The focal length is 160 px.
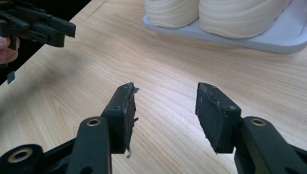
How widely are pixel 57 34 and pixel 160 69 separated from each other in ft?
0.507

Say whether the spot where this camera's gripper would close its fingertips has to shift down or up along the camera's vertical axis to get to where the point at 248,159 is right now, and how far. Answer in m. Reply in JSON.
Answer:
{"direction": "down", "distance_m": 0.023}

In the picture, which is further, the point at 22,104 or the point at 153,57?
the point at 22,104

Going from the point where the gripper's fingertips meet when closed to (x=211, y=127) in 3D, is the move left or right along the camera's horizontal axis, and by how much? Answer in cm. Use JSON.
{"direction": "right", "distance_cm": 2.2}

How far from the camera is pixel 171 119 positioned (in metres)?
0.184

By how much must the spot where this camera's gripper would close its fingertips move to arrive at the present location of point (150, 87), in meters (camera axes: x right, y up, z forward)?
(-0.012, 0.005, 0.106)

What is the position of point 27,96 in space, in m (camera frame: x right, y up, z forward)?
(-0.262, -0.021, 0.326)

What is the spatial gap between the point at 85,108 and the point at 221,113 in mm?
222

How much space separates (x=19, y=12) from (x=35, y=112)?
0.555 feet

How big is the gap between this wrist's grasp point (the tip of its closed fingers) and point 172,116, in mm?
80

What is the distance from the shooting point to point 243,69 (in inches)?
7.20

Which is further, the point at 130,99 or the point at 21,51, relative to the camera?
the point at 21,51

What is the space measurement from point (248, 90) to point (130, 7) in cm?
31.0

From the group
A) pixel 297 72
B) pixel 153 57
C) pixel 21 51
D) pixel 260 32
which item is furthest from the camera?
pixel 21 51

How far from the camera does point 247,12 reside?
0.159 metres

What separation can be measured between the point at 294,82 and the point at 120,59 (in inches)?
9.28

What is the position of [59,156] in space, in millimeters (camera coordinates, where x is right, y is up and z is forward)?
(-38, -28, 63)

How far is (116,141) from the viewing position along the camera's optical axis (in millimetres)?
75

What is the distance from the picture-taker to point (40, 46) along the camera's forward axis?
1.489ft

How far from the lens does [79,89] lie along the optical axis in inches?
10.86

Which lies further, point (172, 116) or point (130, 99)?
point (172, 116)

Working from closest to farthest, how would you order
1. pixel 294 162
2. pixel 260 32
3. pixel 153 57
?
pixel 294 162
pixel 260 32
pixel 153 57

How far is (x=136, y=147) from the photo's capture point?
18.2cm

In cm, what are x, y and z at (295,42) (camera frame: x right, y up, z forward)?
(14.9, 4.6, 16.3)

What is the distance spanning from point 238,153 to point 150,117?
13.2cm

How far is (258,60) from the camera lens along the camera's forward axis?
0.182 meters

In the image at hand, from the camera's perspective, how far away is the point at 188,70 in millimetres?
211
